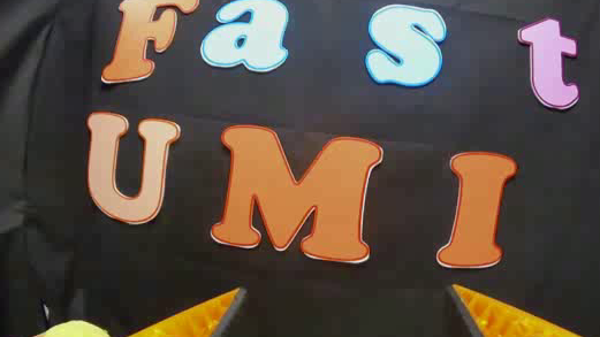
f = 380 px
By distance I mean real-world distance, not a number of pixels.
* **direct distance the point at x=456, y=160–the point at x=521, y=137:** 17.8 centimeters
* **measured distance the point at x=358, y=123 to the point at x=552, y=79:** 52.6 centimeters
* **the point at x=409, y=324 depth (from camera):** 76.8 centimeters
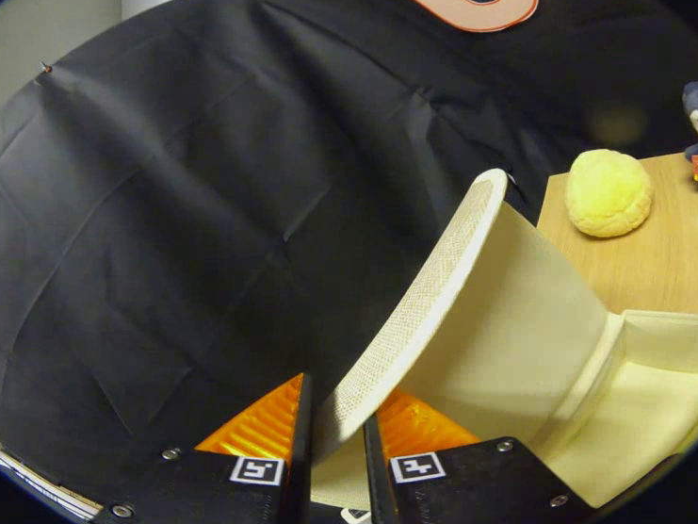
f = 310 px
* **direct distance the point at x=300, y=22–the black cloth wall near x=175, y=209:** 68.4 centimeters
* **measured distance the point at x=180, y=254 to the point at x=130, y=110:** 40.8 centimeters
* **the black cloth wall near x=175, y=209 depth (from camera):** 54.6 centimeters
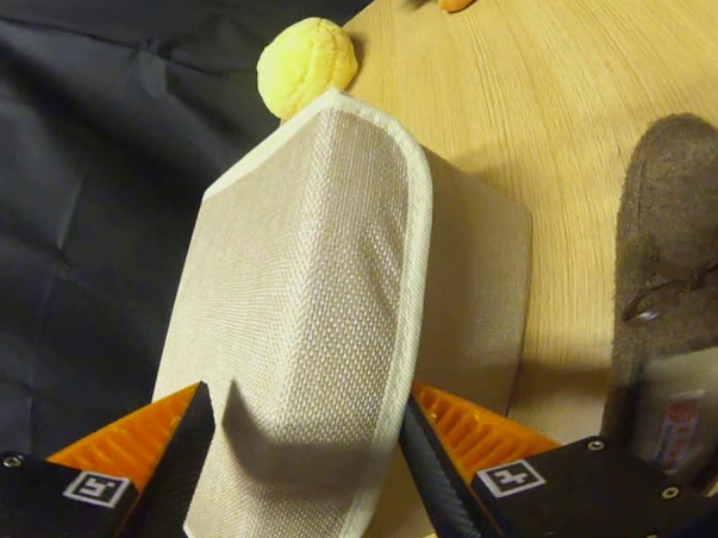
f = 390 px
* **direct distance the beige woven fabric box lid near x=304, y=310–the point at x=175, y=244:** 79.0 centimeters
* **measured distance the point at x=495, y=380 to the point at x=308, y=467:** 13.6 centimeters
* **the beige woven fabric box lid near x=304, y=310 depth (from camera):** 12.3 centimeters
